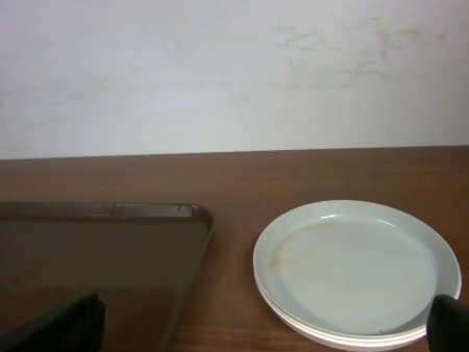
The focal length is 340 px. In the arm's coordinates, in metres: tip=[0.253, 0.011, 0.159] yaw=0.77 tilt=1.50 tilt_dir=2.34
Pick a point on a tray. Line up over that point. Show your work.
Tray: at (57, 259)
Where the gripper would land: below the picture
Gap right in the picture ≈ -0.250 m
Gap up in the picture ≈ 0.230 m
Picture right, in the arm's axes = (cos(yaw), sin(yaw)) = (cos(0.77), sin(0.77)) = (0.718, 0.696)
Picture up, in the arm's axes = (-sin(yaw), cos(yaw)) = (-0.696, 0.718)
Move = gap right * picture right + gap up * picture up = -0.250 * (0.718, 0.696) + 0.230 * (-0.696, 0.718) = (-0.340, -0.009) m
Goal = tip + move = (0.253, 0.011) + (-0.340, -0.009) = (-0.087, 0.002) m
Distance to move = sqrt((-0.340)^2 + (-0.009)^2) = 0.340 m
Lined up before moving (within 0.02 m)? 0.340 >= 0.02, so no
